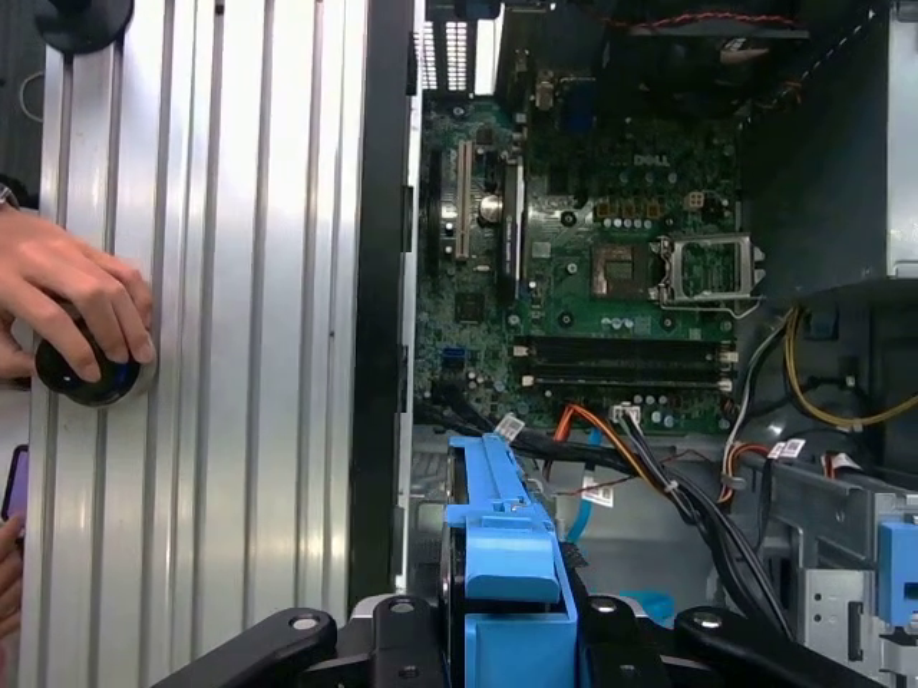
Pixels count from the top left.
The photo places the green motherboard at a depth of 42.0 cm.
